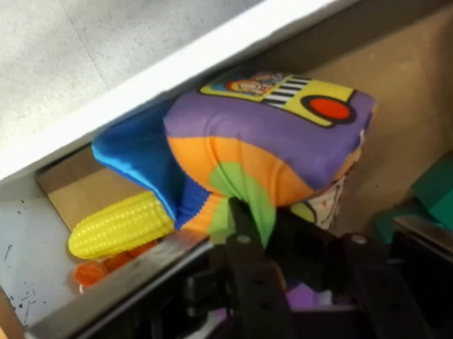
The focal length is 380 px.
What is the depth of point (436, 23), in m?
0.192
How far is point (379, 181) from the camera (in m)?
0.231
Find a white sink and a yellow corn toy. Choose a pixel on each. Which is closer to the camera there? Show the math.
White sink: pixel (181, 72), depth ≈ 16.2 cm
Yellow corn toy: pixel (121, 224), depth ≈ 24.4 cm
Comparison: 16.2 < 24.4
Answer: white sink
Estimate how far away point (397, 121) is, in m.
0.214
